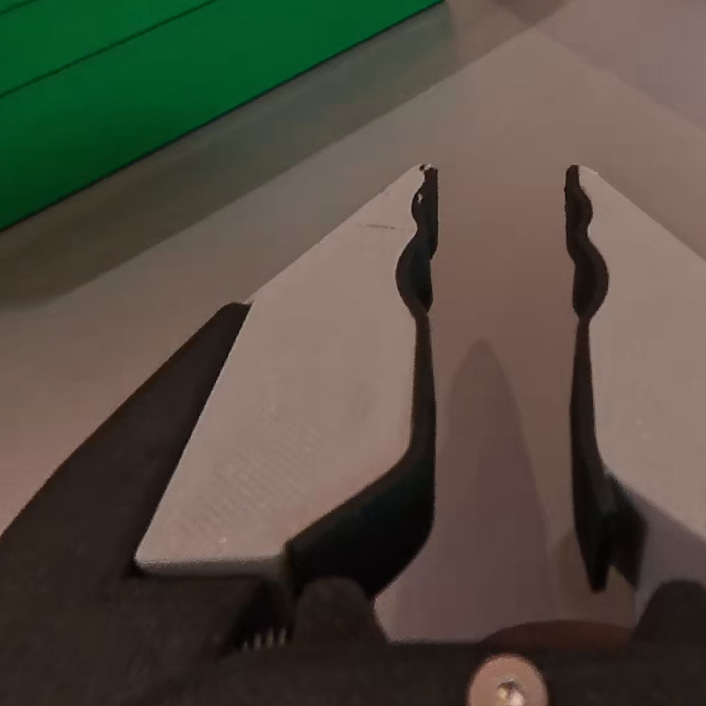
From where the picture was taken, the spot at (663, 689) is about 5.1 cm away.
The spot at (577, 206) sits 11.8 cm from the camera.
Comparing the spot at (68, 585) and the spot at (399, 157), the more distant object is the spot at (399, 157).
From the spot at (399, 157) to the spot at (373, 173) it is 1.3 cm.
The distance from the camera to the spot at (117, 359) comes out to 24.3 cm.
